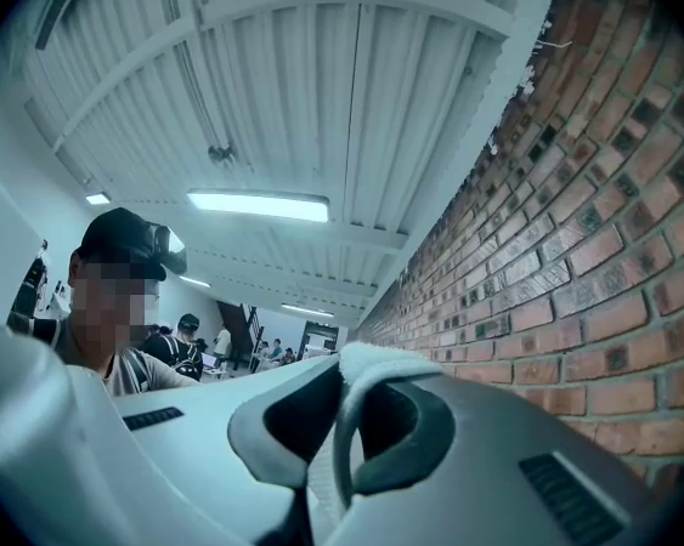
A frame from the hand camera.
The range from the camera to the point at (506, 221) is 16 inches.
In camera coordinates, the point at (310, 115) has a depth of 35 inches.
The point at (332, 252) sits 93 inches from the camera.
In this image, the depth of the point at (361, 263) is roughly 97 inches.
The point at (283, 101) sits 32 inches from the camera.
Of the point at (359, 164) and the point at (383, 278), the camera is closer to the point at (359, 164).
